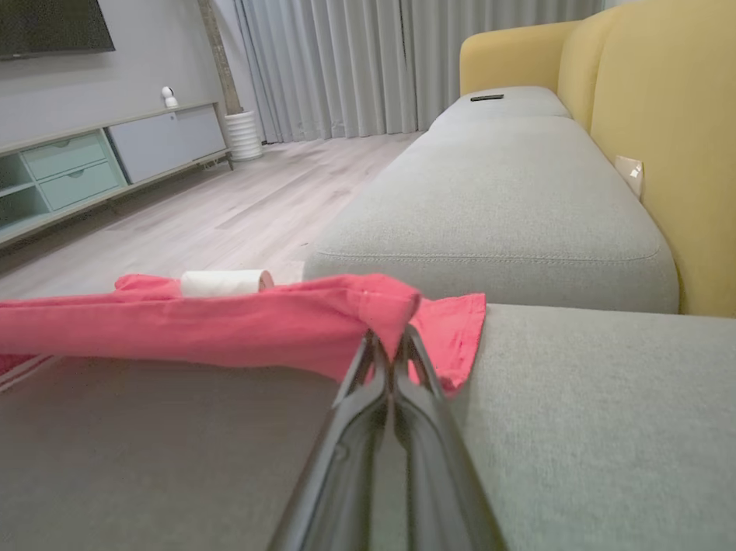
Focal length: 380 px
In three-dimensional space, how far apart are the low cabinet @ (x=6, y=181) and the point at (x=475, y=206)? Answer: 2.19 metres
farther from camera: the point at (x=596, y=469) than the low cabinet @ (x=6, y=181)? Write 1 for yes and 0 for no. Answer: 0
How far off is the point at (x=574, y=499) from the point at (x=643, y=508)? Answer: 0.03 metres
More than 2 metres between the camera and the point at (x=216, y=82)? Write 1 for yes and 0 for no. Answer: 1
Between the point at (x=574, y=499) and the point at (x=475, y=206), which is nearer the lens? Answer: the point at (x=574, y=499)
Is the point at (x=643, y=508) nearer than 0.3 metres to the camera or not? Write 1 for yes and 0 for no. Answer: 1
